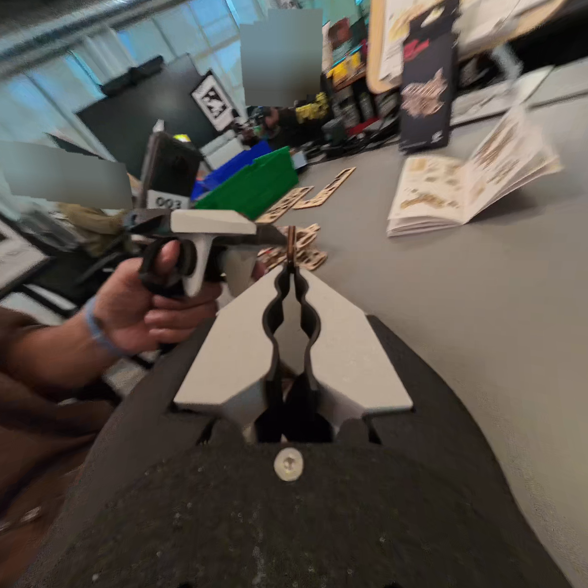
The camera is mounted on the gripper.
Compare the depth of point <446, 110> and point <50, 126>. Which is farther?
Farther: point <50, 126>

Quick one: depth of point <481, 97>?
The depth is 53.2 centimetres.

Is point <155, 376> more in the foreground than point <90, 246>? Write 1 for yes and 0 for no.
1

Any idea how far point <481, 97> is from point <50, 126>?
~566.9 centimetres

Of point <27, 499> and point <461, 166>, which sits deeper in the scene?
point <461, 166>

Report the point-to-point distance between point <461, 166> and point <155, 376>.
About 47.3 centimetres, straight-line.

